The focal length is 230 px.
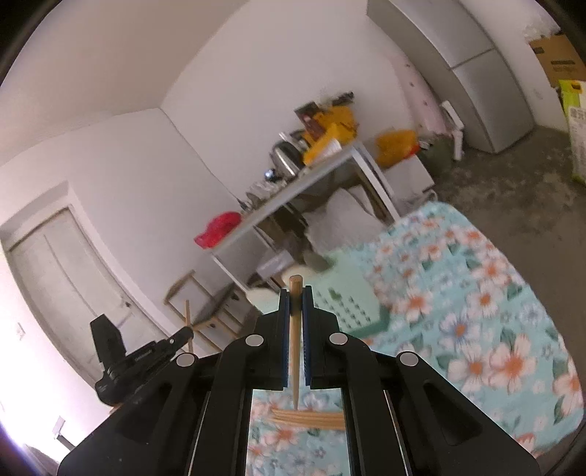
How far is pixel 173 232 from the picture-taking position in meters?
1.799

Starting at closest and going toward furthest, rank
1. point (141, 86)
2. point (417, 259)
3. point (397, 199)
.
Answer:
point (417, 259) → point (397, 199) → point (141, 86)

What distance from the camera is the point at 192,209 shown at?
6.805 ft

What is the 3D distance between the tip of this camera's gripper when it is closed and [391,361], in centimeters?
6.8

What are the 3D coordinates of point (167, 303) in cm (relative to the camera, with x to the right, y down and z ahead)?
(-96.5, 45.7, 140.2)

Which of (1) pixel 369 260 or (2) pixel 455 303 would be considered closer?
(2) pixel 455 303

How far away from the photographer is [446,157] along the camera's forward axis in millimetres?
1483

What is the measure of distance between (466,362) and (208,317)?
4.938 ft

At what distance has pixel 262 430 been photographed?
0.869 feet

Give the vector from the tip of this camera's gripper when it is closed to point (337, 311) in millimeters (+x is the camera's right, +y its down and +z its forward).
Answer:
(58, 71, 202)

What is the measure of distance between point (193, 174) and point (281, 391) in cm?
248.2

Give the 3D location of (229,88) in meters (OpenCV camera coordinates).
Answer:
(-0.747, -1.635, 1.931)

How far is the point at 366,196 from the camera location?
4.886 ft

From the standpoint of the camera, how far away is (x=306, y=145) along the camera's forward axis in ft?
4.209

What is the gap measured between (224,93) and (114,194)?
1.536 metres

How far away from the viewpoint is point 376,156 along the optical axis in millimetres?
1785

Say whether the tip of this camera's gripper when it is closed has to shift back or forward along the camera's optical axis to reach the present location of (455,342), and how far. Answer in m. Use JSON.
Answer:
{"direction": "forward", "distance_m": 0.080}

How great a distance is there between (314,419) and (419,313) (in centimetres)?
21.8

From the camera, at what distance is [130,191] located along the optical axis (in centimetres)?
157.3

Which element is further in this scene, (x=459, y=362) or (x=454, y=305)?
(x=454, y=305)

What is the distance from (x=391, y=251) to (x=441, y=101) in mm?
1884

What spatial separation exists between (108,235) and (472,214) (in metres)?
2.475

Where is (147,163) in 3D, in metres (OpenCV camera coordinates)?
(-1.553, -0.794, 1.820)

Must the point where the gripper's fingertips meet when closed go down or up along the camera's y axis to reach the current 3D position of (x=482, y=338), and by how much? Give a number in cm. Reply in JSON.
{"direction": "down", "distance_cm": 8.1}

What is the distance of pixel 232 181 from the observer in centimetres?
251.3

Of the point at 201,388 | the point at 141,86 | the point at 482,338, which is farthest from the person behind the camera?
the point at 141,86

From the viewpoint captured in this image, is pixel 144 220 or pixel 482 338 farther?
pixel 144 220
